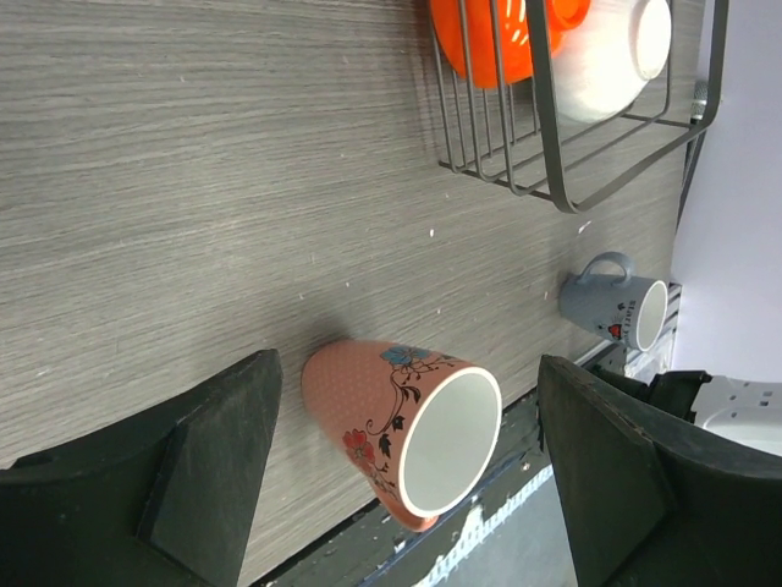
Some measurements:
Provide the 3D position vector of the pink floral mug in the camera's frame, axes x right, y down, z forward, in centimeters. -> [-0.6, 5.2, 25.1]
